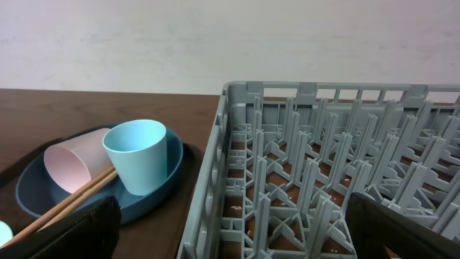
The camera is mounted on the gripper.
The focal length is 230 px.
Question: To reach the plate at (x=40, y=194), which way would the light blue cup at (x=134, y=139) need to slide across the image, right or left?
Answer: left

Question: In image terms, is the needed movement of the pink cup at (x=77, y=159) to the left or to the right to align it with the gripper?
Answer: right

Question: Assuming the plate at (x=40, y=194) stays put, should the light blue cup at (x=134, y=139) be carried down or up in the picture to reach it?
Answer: down

